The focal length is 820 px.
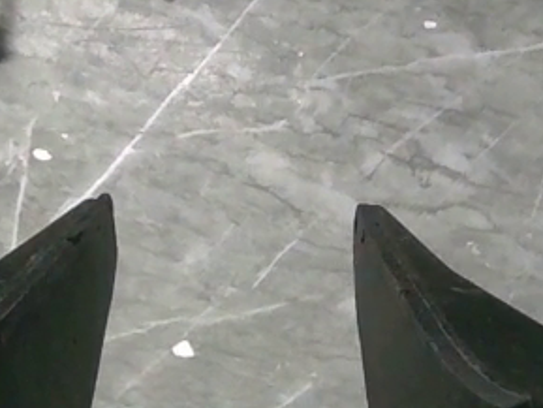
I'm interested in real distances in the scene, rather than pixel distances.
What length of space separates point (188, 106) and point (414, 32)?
9.3cm

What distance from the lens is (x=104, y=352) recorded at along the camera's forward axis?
38.6 cm

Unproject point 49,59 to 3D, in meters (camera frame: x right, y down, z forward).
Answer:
(-0.091, -0.059, 0.328)

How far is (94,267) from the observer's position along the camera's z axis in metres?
0.132

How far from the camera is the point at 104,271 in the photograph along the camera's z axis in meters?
0.139

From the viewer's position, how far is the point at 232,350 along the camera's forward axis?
366 mm

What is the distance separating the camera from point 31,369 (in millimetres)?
97

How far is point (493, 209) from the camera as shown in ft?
1.008

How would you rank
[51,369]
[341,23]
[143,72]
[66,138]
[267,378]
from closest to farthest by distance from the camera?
1. [51,369]
2. [341,23]
3. [143,72]
4. [66,138]
5. [267,378]

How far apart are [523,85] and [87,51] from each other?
16.8 cm

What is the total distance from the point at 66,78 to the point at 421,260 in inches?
9.72

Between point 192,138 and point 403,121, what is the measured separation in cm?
8.4

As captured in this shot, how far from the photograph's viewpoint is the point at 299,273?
34.1 centimetres

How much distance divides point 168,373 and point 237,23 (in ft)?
0.552

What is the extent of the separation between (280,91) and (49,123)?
4.03 inches

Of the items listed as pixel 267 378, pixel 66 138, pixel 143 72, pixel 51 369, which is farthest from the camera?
pixel 267 378

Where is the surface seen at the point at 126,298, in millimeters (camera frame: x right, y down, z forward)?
(-65, 41, 369)

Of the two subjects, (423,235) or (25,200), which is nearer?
(423,235)

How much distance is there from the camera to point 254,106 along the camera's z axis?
1.029 feet

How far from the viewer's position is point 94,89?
0.328 m

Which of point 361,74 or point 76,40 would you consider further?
point 76,40

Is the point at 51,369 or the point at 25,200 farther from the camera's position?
the point at 25,200

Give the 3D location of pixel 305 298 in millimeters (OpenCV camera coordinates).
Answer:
(14, 38, 345)
